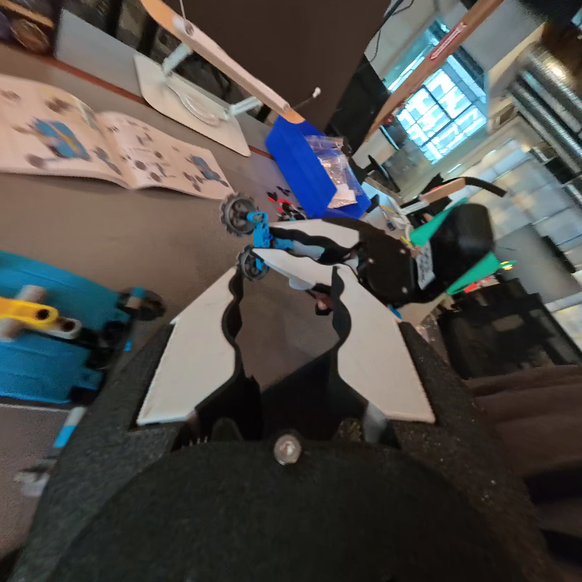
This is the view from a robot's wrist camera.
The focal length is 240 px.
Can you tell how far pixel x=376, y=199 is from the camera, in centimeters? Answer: The camera is 103.6 cm from pixel x=376, y=199.
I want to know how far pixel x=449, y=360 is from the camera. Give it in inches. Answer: About 47.5 in from the camera.
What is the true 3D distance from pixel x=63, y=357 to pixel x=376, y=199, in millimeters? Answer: approx 1118 mm
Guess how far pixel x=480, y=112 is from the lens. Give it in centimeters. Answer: Depth: 495.6 cm.
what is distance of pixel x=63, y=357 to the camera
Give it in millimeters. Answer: Roughly 112 mm.
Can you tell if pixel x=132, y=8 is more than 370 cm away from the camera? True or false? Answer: False.
